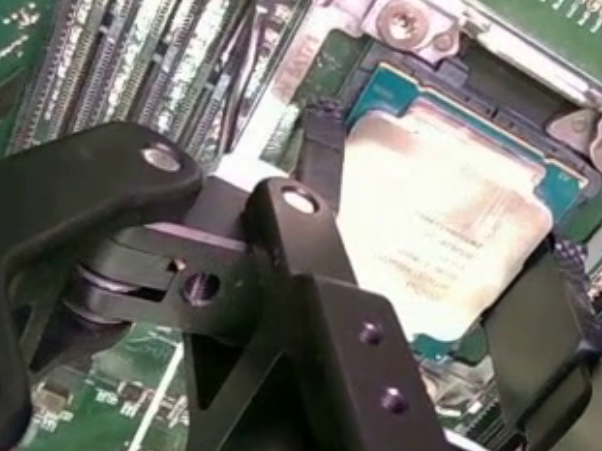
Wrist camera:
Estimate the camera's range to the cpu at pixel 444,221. 14.3 cm
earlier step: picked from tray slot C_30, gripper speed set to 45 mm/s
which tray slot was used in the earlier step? it was tray slot C_30.
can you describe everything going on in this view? a black mechanical gripper reaches in from the left and bottom over a green circuit board. a processor with a shiny metal lid sits in the upper right, with a black finger on either side of it. long memory-style slots run along the upper left, and there are metal brackets and a screw near the top.
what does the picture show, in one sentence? a black gripper is positioned around a metal-topped processor on a green circuit board.
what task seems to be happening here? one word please assembly
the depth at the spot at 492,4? 13.2 cm
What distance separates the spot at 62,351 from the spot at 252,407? 2.6 cm
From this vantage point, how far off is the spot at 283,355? 8.7 cm
